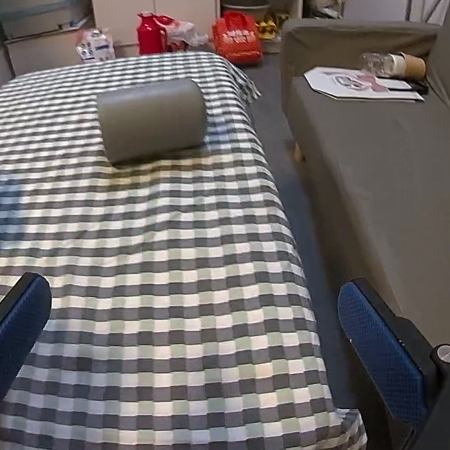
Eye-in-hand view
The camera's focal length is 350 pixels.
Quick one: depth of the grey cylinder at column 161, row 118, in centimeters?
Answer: 31.5 centimeters.
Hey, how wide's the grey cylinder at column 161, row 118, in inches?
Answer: 2.7 inches.
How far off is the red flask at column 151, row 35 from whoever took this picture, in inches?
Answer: 59.1 inches.
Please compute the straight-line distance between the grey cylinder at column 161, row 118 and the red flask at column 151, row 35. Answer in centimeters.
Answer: 134.3 centimeters.
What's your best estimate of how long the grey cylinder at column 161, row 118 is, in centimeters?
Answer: 9.9 centimeters.
